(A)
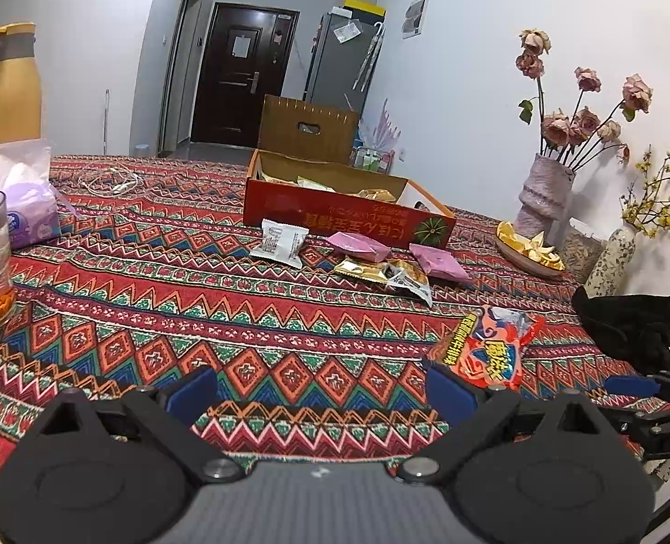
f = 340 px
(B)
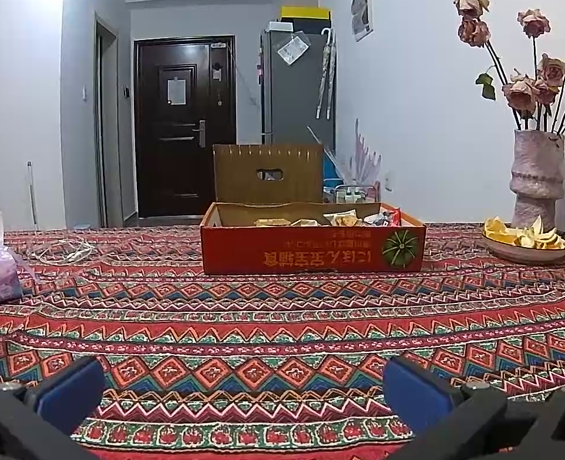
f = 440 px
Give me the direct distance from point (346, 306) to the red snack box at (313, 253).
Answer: 13.7 cm
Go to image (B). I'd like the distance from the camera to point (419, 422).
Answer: 10.9 cm
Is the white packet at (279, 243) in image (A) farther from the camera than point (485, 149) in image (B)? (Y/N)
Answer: N
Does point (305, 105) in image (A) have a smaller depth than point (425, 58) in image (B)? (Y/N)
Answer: Y
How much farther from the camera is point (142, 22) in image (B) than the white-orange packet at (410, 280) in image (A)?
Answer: 415.2 cm
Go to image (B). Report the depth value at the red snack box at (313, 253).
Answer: 62.6 cm
